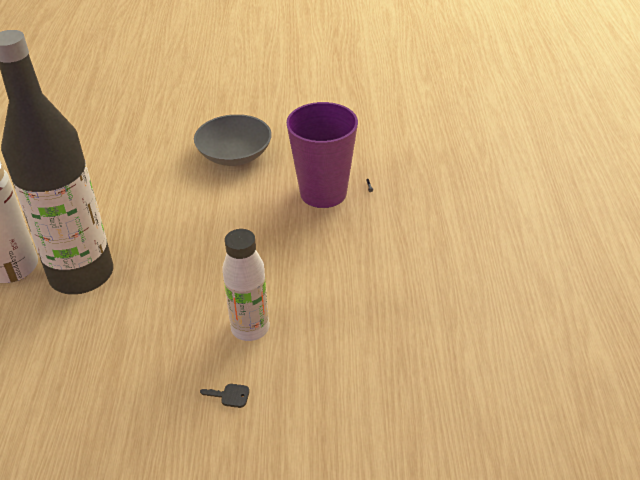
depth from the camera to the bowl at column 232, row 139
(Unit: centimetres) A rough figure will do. about 110 cm
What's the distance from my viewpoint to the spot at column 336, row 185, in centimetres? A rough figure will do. about 97 cm
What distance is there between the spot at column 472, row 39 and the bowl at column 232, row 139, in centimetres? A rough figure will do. about 47 cm
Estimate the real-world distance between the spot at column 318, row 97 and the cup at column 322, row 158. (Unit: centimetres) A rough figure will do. about 28 cm
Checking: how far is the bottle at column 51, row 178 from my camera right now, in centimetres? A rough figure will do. about 78 cm
